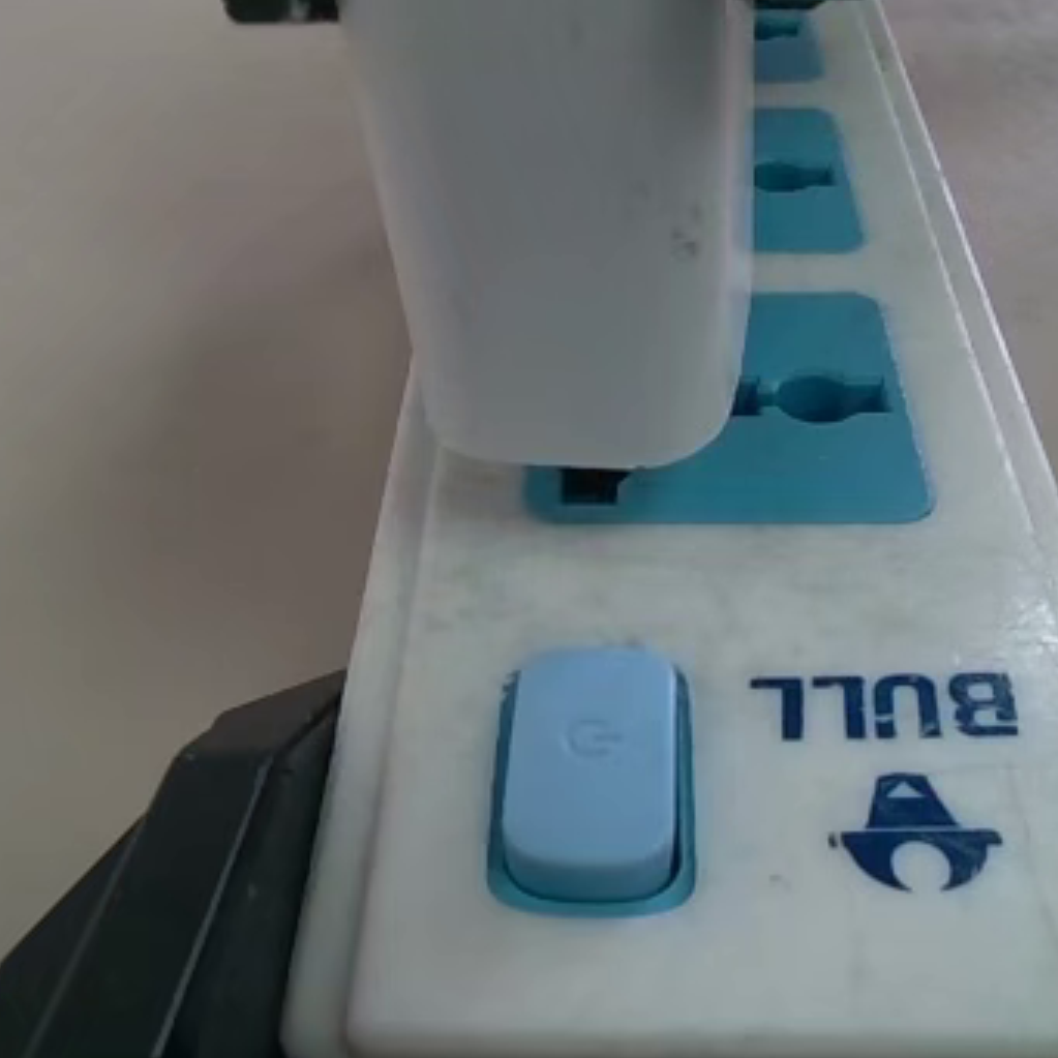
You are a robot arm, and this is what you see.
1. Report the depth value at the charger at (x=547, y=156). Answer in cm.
From where the picture was taken, the charger at (x=547, y=156) is about 7.4 cm away.
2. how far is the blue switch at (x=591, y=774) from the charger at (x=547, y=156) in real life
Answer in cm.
Measured point to point, the charger at (x=547, y=156) and the blue switch at (x=591, y=774) are 3.8 cm apart.
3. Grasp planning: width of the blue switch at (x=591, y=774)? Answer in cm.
Width-wise, the blue switch at (x=591, y=774) comes in at 1.3 cm.
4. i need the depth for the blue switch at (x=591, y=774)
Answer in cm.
In camera coordinates, the blue switch at (x=591, y=774) has a depth of 7.6 cm.
